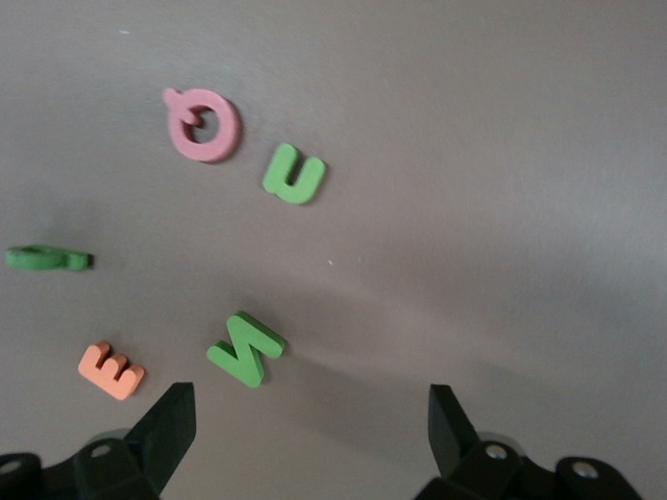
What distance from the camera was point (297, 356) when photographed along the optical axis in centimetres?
21.1

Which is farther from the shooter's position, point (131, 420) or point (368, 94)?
point (131, 420)

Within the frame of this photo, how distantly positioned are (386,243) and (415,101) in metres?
0.066

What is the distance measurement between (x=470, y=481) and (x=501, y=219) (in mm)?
127

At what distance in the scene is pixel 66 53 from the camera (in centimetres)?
19.5

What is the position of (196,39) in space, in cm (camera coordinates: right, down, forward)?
(-6.6, -10.1, 18.7)

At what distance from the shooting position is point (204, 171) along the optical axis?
198 millimetres

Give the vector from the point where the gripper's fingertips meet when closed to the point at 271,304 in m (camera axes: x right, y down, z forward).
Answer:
(-0.023, -0.037, 0.043)

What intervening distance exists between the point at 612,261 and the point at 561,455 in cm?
10.2

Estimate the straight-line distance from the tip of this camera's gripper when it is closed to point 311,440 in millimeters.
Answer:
67

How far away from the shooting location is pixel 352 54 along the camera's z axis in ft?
0.594

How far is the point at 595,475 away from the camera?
0.305 feet

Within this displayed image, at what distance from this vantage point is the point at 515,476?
0.096 m

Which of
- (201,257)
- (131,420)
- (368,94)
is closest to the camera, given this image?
(368,94)

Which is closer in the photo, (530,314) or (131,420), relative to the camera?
(530,314)

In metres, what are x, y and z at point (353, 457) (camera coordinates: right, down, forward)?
(0.009, 0.110, 0.218)

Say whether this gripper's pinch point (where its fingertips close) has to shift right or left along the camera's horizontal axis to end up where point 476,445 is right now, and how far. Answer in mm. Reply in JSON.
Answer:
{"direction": "right", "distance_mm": 49}

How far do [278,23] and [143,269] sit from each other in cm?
13.9

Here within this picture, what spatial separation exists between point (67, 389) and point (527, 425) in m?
0.254

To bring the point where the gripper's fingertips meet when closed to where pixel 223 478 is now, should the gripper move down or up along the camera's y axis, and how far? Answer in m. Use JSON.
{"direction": "down", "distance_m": 0.066}

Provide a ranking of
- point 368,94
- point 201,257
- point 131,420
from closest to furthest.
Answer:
1. point 368,94
2. point 201,257
3. point 131,420

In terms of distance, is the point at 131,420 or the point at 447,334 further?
the point at 131,420

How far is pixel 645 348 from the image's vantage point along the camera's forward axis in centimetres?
19.0

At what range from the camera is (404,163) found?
0.614ft

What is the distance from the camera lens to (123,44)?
191 mm

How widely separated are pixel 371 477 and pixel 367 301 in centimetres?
10.0

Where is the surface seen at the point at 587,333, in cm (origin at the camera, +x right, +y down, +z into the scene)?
(12.0, 3.8, 19.2)
